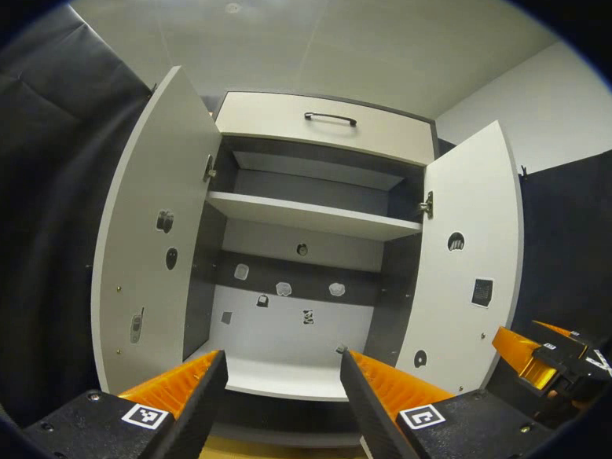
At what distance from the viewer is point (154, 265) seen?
0.308 meters

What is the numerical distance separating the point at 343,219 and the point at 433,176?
0.754ft

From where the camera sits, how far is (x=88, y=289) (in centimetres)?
57.1

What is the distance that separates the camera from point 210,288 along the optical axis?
24.96 inches

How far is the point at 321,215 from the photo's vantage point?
541 millimetres

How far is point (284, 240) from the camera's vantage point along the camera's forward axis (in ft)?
2.372

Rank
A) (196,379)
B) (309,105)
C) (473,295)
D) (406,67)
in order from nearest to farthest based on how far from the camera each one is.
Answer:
(196,379) → (473,295) → (309,105) → (406,67)

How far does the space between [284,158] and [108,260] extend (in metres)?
0.502

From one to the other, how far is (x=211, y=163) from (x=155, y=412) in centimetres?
51.2

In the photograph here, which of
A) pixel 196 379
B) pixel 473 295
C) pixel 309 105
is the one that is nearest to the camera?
pixel 196 379

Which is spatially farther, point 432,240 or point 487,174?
point 432,240

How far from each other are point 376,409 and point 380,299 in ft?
2.083

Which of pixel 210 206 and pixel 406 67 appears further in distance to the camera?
pixel 406 67

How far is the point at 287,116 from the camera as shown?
516 mm

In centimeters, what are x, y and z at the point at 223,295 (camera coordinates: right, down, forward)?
(-24.1, 21.8, 68.5)

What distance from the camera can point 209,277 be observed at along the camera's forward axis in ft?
2.038

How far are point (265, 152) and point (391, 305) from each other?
1.754ft

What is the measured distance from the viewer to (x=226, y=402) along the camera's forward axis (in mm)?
516

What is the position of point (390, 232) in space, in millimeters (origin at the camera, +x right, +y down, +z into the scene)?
(207, 6, 594)

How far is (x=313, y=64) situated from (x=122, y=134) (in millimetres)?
1615

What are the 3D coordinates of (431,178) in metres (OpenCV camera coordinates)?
(0.276, -0.130, 0.492)

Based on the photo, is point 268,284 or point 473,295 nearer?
point 473,295

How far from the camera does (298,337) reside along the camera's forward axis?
67.3cm
